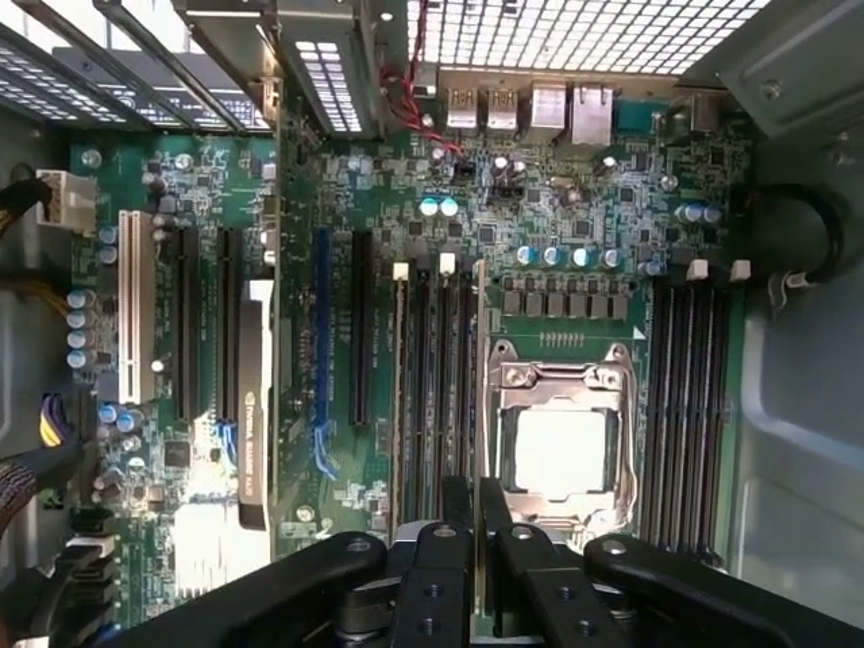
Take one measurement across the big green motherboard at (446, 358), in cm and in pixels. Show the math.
True size ≈ 31.6 cm
Edge pixels: (81, 381), (739, 341)
Size in the image = √((739 − 81)² + (381 − 341)²) = 659 px
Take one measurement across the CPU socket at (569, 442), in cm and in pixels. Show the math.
True size ≈ 7.0 cm
Edge pixels: (490, 442), (633, 442)
Size in the image = 633 − 490 = 143 px
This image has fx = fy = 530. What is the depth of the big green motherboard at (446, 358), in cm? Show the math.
Distance from the camera = focal length × true size / size in the image = 530 × 31.6 / 659 = 25.4 cm
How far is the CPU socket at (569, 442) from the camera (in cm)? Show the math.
Distance from the camera = focal length × true size / size in the image = 530 × 7.0 / 143 = 25.9 cm
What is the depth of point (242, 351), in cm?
18.2
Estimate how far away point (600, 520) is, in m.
0.259
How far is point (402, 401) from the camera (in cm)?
25.2
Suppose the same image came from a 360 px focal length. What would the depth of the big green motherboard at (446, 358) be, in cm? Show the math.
Distance from the camera = focal length × true size / size in the image = 360 × 31.6 / 659 = 17.3 cm
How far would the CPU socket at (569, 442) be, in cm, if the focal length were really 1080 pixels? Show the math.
Distance from the camera = focal length × true size / size in the image = 1080 × 7.0 / 143 = 52.9 cm
